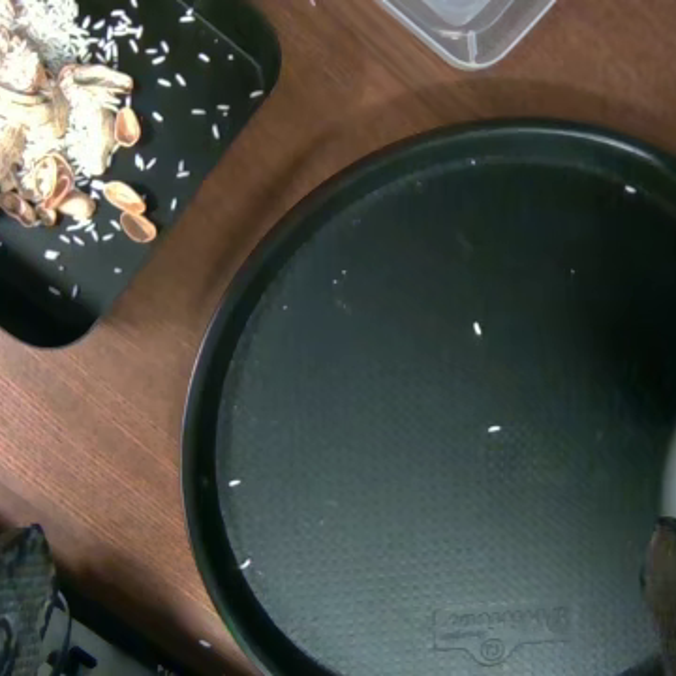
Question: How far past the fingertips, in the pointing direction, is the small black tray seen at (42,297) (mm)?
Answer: 222 mm

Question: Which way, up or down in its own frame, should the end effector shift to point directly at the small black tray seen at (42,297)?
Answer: down

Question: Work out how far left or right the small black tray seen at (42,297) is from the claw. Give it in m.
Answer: left 0.163 m

